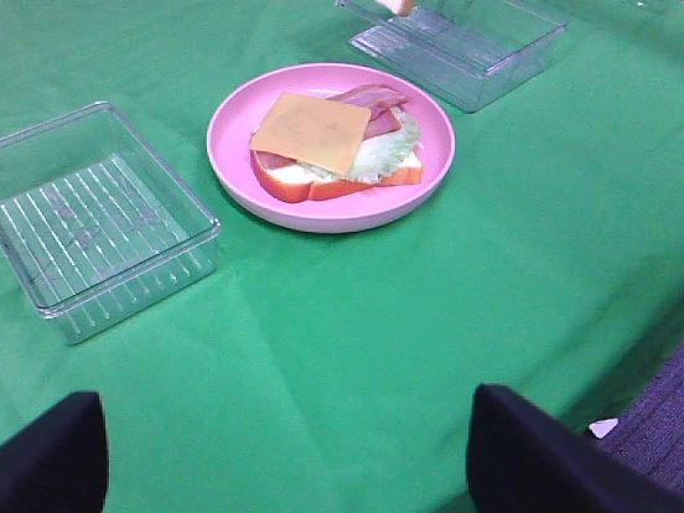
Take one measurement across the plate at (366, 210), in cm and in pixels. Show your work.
Actual size ≈ 20.7 cm
Edge pixels: (207, 148), (454, 148)
Apparent size = 454 - 207 = 247 px
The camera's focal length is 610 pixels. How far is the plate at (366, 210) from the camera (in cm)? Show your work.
Distance = focal length * actual size / apparent size = 610 * 20.7 / 247 = 51.1 cm
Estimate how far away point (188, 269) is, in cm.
44.6
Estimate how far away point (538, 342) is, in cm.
42.2
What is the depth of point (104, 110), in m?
0.53
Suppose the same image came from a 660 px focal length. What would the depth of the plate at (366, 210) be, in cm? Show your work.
Distance = focal length * actual size / apparent size = 660 * 20.7 / 247 = 55.3 cm
